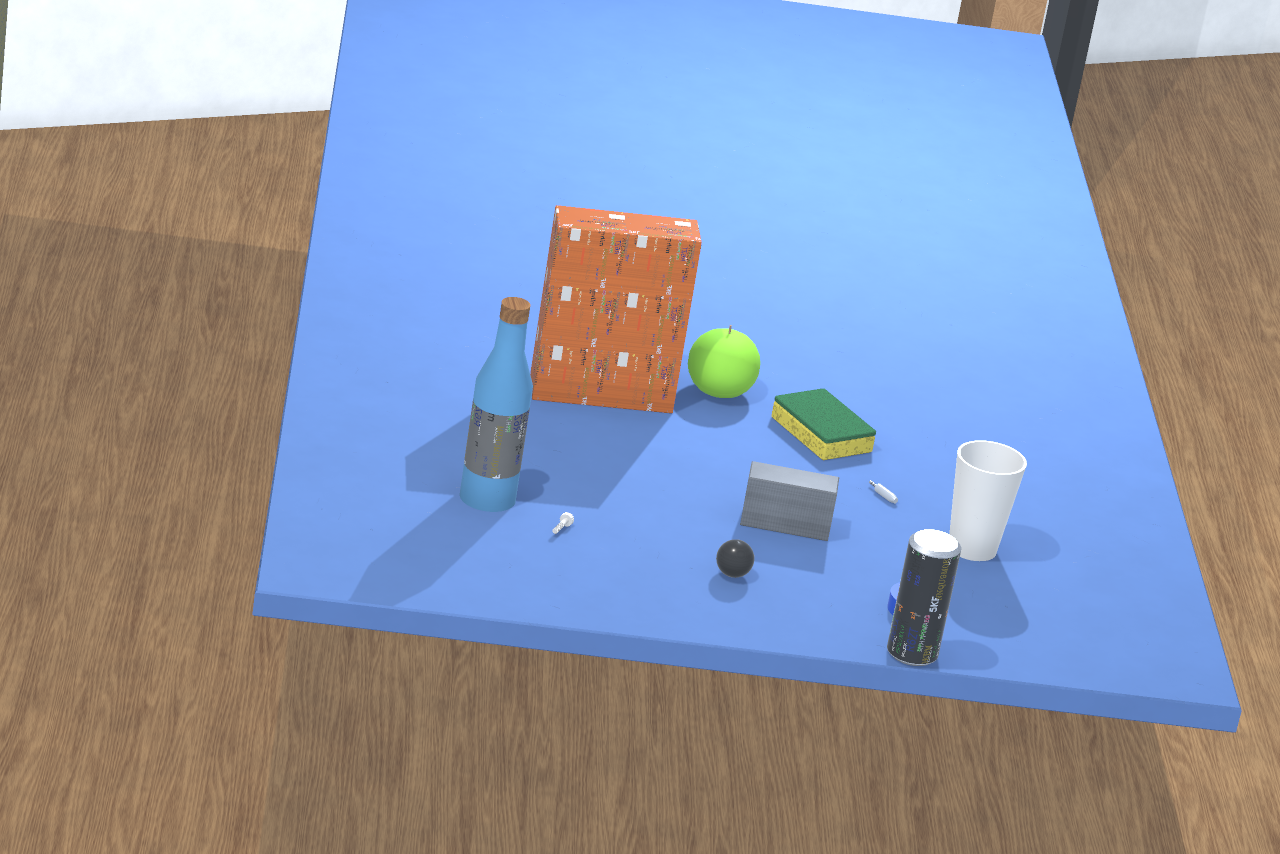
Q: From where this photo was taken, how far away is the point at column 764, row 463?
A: 13.0 feet.
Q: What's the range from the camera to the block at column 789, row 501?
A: 13.0 feet.
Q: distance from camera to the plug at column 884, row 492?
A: 13.3 feet.
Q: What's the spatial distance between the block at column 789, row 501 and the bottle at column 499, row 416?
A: 1.1 feet.
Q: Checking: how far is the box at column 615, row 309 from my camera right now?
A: 13.5 feet.
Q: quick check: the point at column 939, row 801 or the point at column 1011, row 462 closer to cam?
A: The point at column 1011, row 462.
